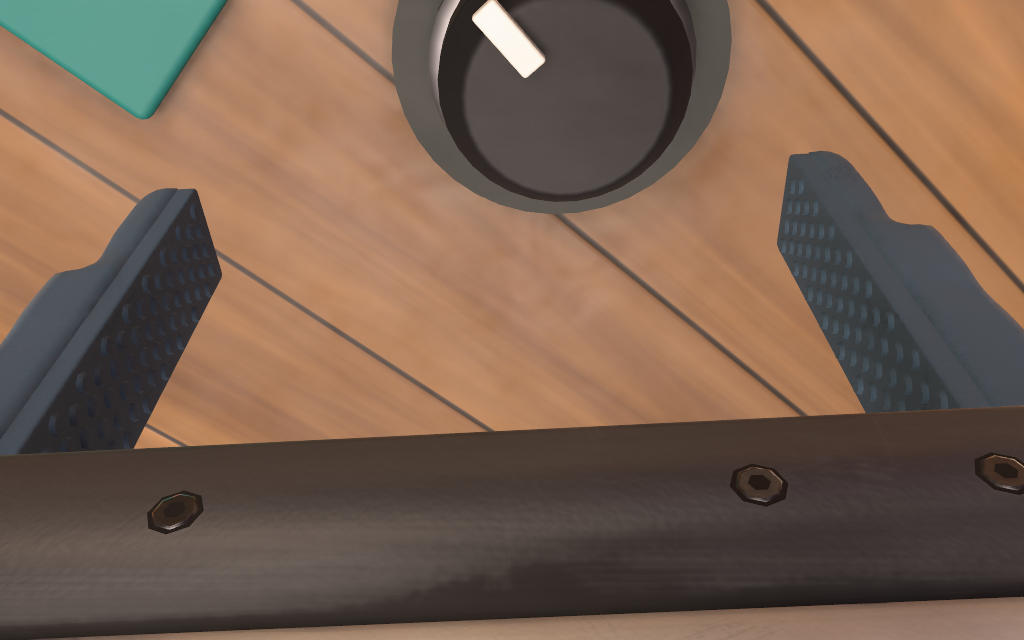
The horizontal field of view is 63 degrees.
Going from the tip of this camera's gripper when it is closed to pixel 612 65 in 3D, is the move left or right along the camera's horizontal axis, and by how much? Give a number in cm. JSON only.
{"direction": "right", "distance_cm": 3.2}

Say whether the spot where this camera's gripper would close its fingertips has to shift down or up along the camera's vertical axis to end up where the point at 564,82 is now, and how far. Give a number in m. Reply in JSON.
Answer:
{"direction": "up", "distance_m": 0.047}

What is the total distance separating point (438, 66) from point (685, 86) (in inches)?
2.99

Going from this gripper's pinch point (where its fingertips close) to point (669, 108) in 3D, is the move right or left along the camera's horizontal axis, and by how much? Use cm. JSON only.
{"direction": "right", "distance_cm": 4.9}

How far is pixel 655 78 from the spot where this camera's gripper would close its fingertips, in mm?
98

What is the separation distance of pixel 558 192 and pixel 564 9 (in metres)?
0.054

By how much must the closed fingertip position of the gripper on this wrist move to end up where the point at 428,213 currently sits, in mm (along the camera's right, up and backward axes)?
(-28, 20, -152)

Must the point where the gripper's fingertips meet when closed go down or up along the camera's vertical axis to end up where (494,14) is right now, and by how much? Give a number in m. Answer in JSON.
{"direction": "up", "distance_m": 0.061}

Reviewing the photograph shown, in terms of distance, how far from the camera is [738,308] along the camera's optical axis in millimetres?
340

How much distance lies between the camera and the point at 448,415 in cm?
37.3

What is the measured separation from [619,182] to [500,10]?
64 millimetres

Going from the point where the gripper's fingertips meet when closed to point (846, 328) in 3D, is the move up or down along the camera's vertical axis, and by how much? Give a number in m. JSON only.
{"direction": "down", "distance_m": 0.021}

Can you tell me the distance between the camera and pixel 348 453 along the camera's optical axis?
7.7 cm

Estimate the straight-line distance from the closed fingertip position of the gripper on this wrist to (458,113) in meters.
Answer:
0.091

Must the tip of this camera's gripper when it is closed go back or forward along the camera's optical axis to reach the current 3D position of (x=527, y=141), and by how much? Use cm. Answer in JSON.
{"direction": "forward", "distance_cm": 8.4}

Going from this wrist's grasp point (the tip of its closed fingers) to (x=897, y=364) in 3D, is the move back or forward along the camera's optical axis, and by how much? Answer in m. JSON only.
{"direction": "back", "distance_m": 0.049}

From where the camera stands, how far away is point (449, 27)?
240mm

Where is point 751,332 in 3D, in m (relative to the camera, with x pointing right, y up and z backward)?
(0.100, -0.005, -0.347)

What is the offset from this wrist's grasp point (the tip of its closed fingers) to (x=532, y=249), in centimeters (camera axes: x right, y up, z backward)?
(1.1, 0.7, -16.1)

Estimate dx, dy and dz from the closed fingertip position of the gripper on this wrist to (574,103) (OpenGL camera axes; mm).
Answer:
(21, 42, -77)
